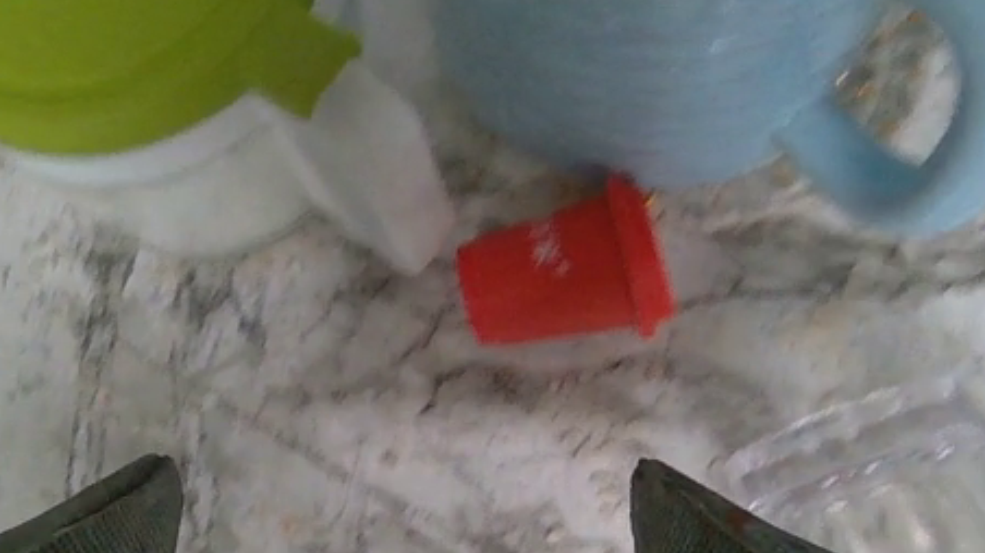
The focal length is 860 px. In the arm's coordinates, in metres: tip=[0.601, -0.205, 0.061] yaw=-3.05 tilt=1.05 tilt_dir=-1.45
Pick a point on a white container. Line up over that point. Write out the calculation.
White container: at (214, 175)
Going straight down, the gripper lands at: (398, 488)
Offset right in the picture ~ -0.032 m
Offset up in the picture ~ 0.057 m
Picture right, in the arm's axes = (cos(yaw), sin(yaw)) = (cos(-3.05), sin(-3.05)) = (-0.996, -0.091)
Picture up, in the arm's axes = (-sin(yaw), cos(yaw)) = (0.091, -0.996)
Move = offset right * picture right + offset up * picture up = -0.032 * (-0.996, -0.091) + 0.057 * (0.091, -0.996) = (0.037, -0.054) m
Target = tip + move = (0.601, -0.205) + (0.037, -0.054) = (0.638, -0.259) m
Distance to move = sqrt(0.037**2 + (-0.054)**2) = 0.065 m
Lined up already (within 0.02 m)? 0.065 >= 0.02, so no
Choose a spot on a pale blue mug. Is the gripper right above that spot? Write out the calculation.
Pale blue mug: at (696, 1)
Going straight down, the gripper lands at: (398, 488)
Offset right in the picture ~ 0.054 m
Offset up in the picture ~ 0.073 m
Picture right, in the arm's axes = (cos(yaw), sin(yaw)) = (cos(-3.05), sin(-3.05)) = (-0.996, -0.091)
Picture up, in the arm's axes = (-sin(yaw), cos(yaw)) = (0.091, -0.996)
Move = offset right * picture right + offset up * picture up = 0.054 * (-0.996, -0.091) + 0.073 * (0.091, -0.996) = (-0.047, -0.078) m
Target = tip + move = (0.601, -0.205) + (-0.047, -0.078) = (0.554, -0.283) m
Distance to move = sqrt((-0.047)**2 + (-0.078)**2) = 0.091 m
Lined up (within 0.02 m)? 0.091 >= 0.02, so no
